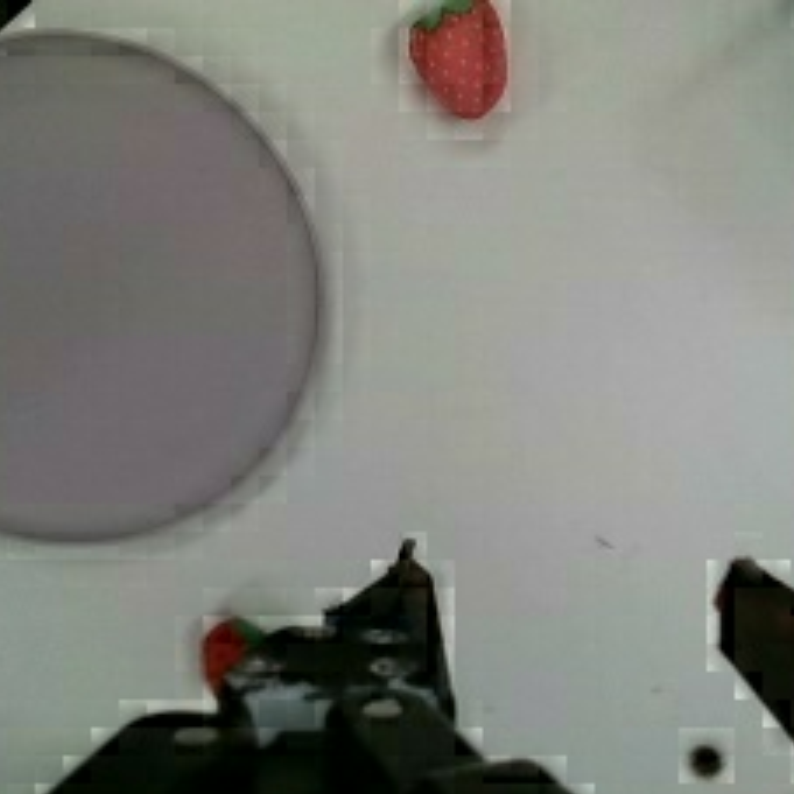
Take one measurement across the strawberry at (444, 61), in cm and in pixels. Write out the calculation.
Real size ≈ 4.5 cm
Edge pixels: (410, 61), (505, 61)
Size in the image = 505 − 410 = 95 px
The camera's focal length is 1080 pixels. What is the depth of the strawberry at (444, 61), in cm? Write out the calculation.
Distance = focal length × real size / size in the image = 1080 × 4.5 / 95 = 51.2 cm
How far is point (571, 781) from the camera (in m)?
0.52
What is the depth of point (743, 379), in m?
0.54
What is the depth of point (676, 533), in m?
0.53
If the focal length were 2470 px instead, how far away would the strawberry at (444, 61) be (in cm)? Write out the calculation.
Distance = focal length × real size / size in the image = 2470 × 4.5 / 95 = 117.0 cm
